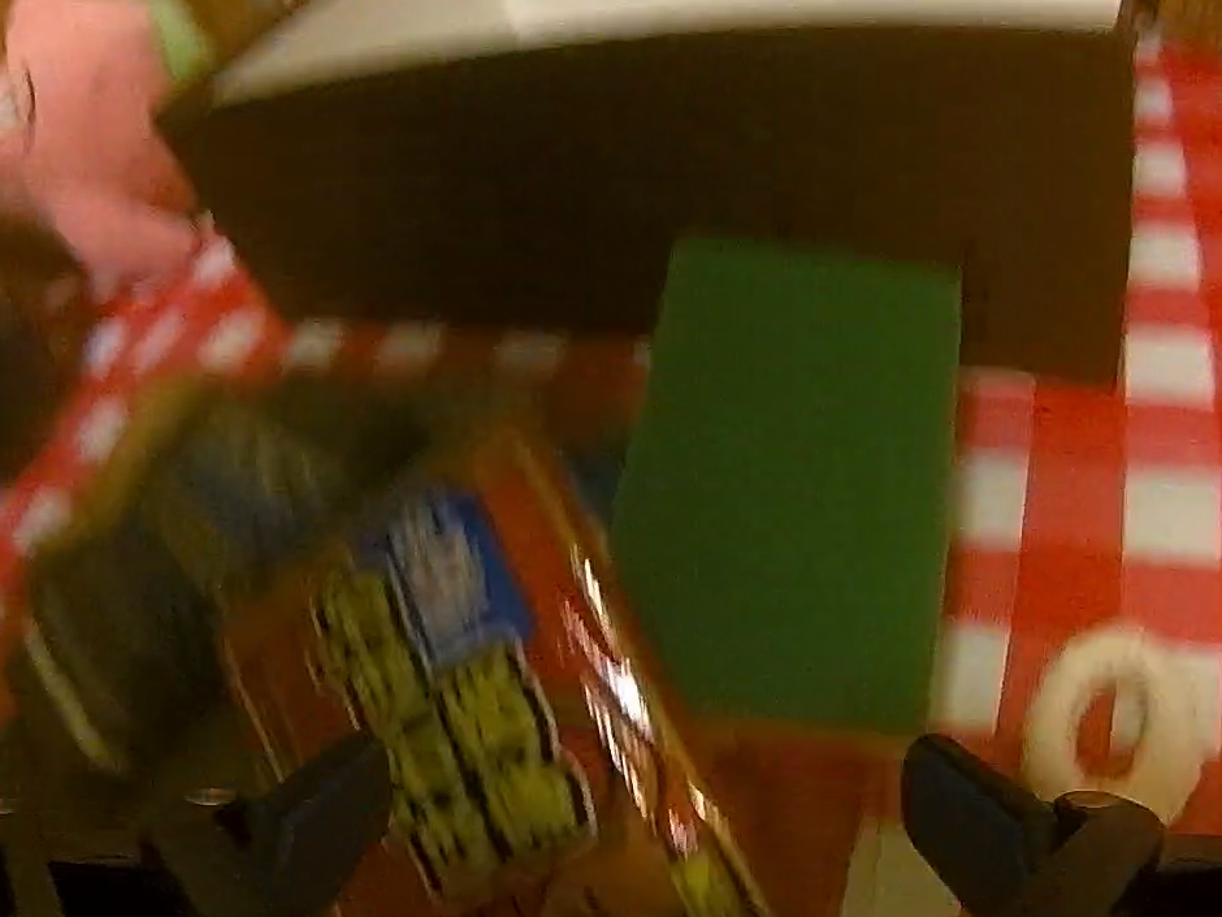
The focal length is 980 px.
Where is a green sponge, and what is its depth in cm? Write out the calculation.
Position in the image: (780, 527)
Edge pixels: (627, 463), (947, 505)
Size in pixels = sqrt((947 - 627)^2 + (505 - 463)^2) = 323 px
True size: about 6.9 cm
Distance = focal length * true size / size in pixels = 980 * 6.9 / 323 = 20.9 cm
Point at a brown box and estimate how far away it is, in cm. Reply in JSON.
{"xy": [845, 34], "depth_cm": 20.4}
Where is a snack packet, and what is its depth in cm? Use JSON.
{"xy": [557, 863], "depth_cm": 18.6}
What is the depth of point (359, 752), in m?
0.12
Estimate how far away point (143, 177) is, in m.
0.46
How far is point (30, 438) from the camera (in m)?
0.41
